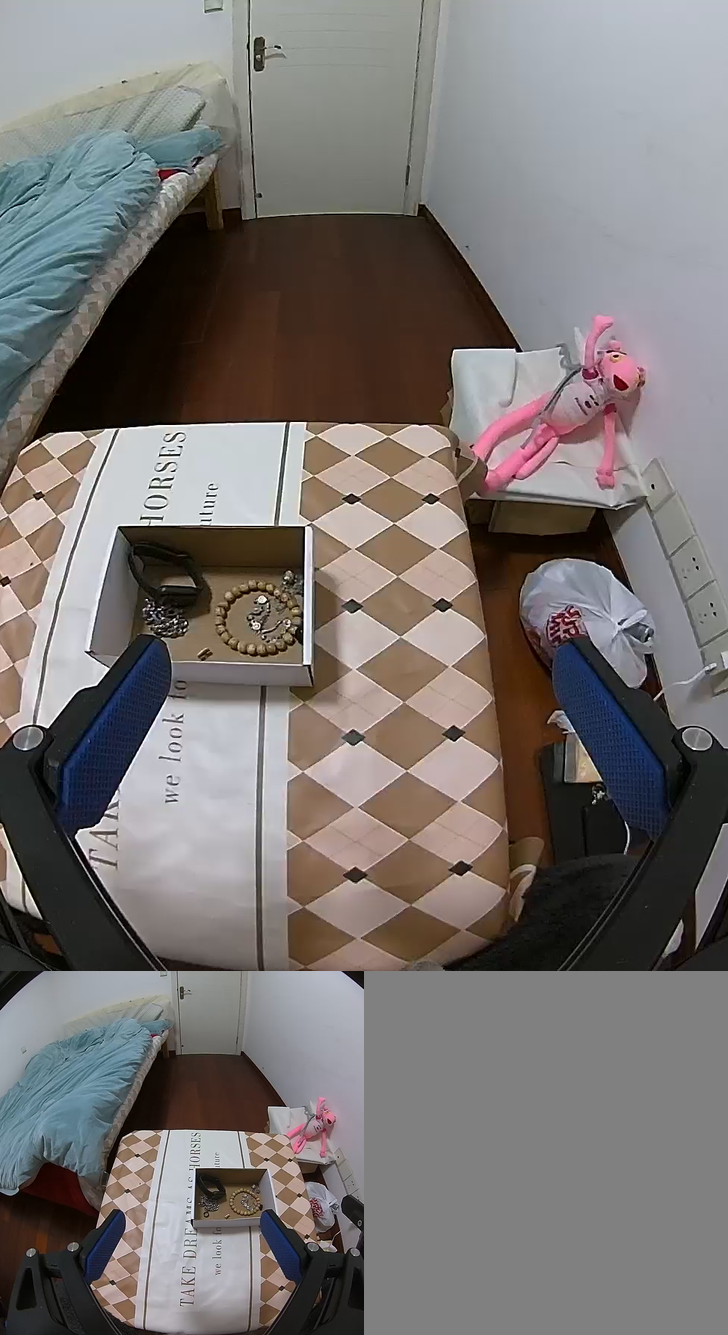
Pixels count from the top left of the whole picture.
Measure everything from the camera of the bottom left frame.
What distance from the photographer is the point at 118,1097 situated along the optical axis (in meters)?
0.625

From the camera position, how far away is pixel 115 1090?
59.9cm

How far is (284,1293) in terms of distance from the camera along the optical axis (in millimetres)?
235

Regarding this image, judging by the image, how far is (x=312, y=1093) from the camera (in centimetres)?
83.2

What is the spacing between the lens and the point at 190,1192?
42.1cm

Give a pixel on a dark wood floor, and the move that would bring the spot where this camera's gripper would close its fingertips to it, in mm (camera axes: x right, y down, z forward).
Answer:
[213,1092], offset (275, -609, 1371)

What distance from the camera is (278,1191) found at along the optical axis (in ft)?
1.311

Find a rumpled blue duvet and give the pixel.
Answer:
(58, 1106)

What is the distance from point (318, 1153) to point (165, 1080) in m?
1.515

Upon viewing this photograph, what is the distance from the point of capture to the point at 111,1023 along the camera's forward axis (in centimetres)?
138.7

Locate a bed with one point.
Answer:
(135,1083)

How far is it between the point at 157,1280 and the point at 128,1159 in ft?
1.117

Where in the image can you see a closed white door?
(209, 1013)

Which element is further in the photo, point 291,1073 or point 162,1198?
point 291,1073

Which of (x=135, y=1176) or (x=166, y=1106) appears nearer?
(x=135, y=1176)

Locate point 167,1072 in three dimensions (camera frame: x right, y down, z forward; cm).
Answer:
(-17.0, -93.0, 181.4)

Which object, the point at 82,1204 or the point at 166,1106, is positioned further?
the point at 166,1106

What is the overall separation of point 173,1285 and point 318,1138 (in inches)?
40.09

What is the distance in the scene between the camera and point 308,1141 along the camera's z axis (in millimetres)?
808

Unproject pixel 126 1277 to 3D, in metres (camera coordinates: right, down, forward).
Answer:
(-0.129, 0.274, 0.294)

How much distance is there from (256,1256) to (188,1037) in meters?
2.452
